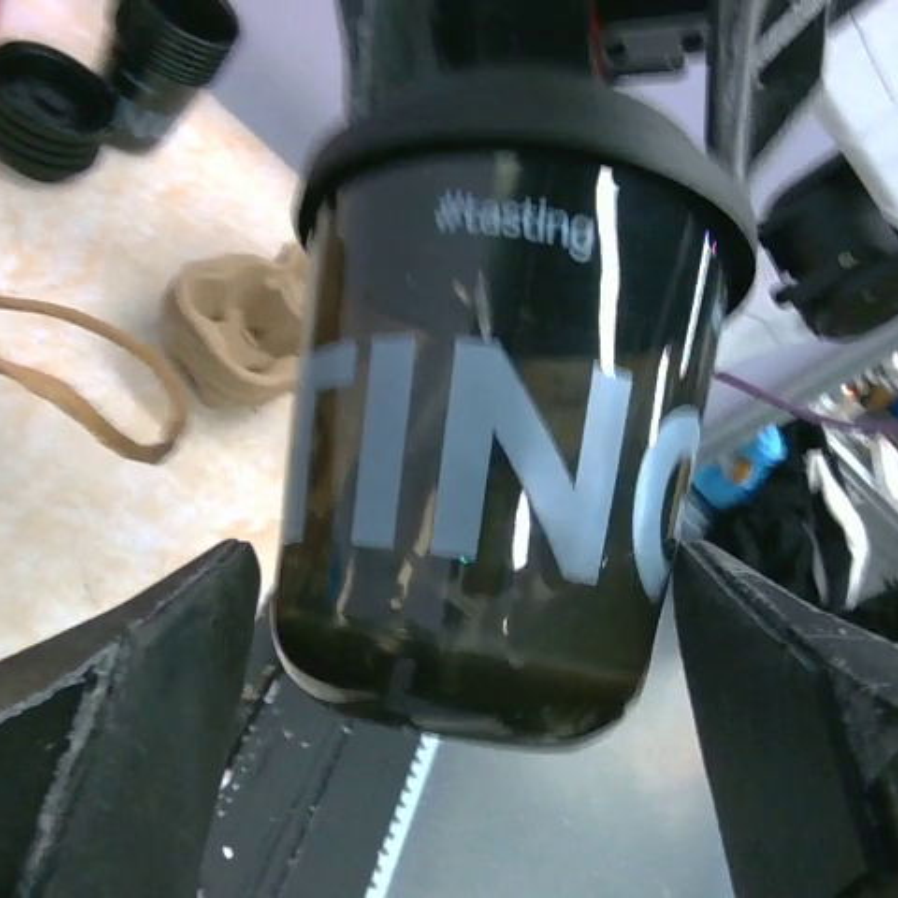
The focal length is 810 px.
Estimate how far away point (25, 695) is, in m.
0.076
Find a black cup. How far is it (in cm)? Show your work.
Position in the image: (148, 70)
Edge pixels: (105, 75), (216, 75)
Apparent size = 216 - 105 = 111 px
True size ~ 8.5 cm
Depth = focal length * true size / apparent size = 810 * 8.5 / 111 = 62.0 cm
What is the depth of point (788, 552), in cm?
92.6
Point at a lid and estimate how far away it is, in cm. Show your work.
Position in the image: (43, 103)
Edge pixels: (22, 175), (63, 52)
Apparent size = sqrt((63 - 22)**2 + (175 - 52)**2) = 130 px
True size ~ 9.8 cm
Depth = focal length * true size / apparent size = 810 * 9.8 / 130 = 61.1 cm
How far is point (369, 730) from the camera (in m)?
0.551
